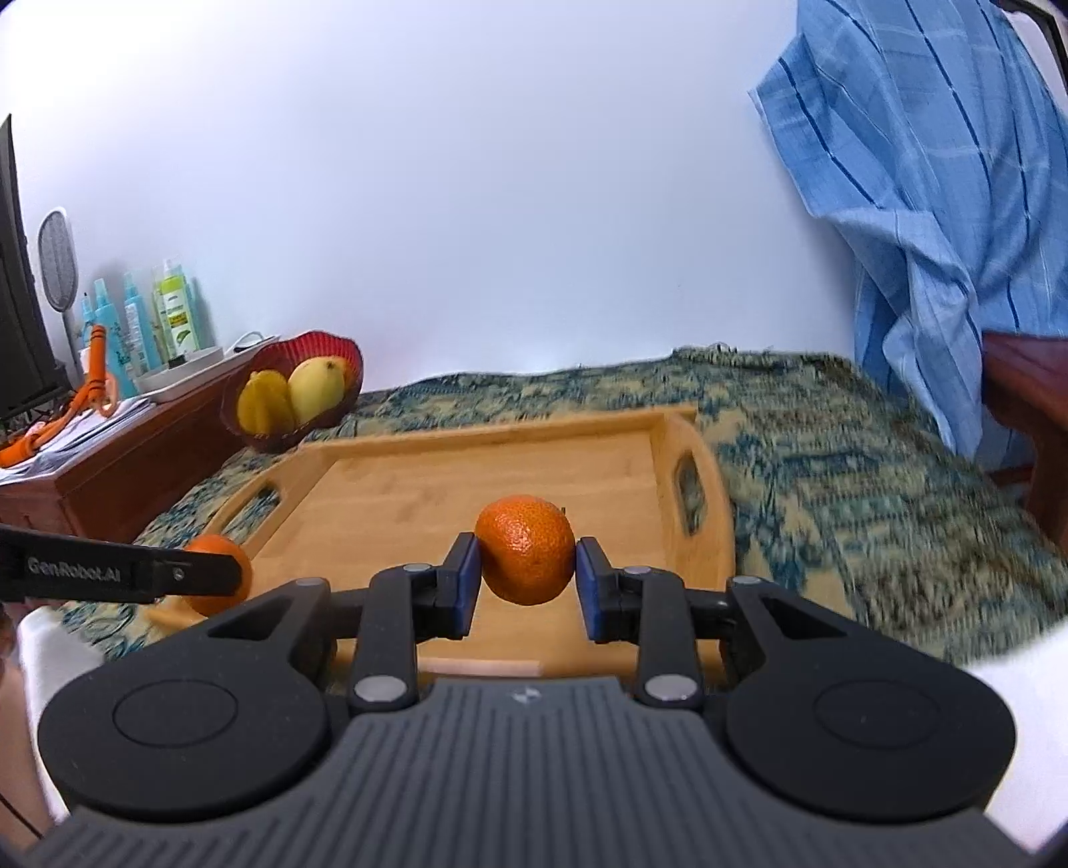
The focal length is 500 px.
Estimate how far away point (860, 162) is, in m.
0.51
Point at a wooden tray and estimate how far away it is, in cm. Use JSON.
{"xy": [365, 505], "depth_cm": 37.5}
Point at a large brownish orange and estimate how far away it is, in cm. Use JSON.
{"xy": [524, 537], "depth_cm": 12.9}
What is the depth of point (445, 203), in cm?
70.2
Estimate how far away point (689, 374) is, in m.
0.57
